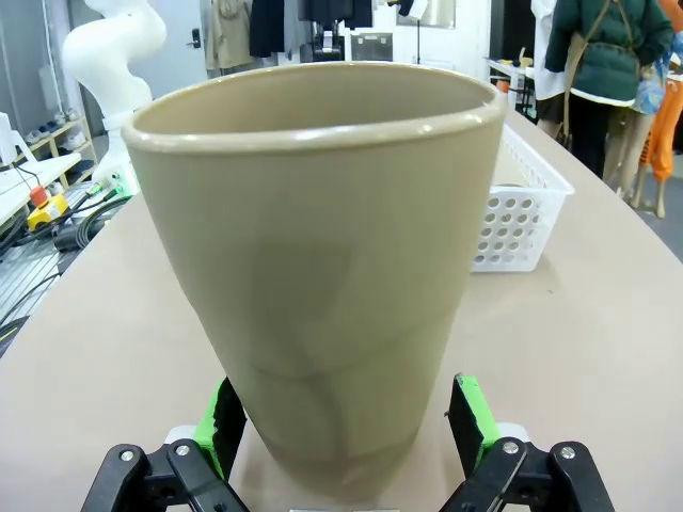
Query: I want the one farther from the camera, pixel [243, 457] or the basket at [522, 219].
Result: The basket at [522, 219].
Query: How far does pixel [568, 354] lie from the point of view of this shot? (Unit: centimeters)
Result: 20.6 cm.
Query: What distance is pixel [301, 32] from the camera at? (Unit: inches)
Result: 119.3 in.
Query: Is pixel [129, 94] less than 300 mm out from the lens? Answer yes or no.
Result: No.
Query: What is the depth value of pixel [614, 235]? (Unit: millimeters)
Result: 308 mm.
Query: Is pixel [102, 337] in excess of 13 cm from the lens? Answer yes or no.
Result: Yes.
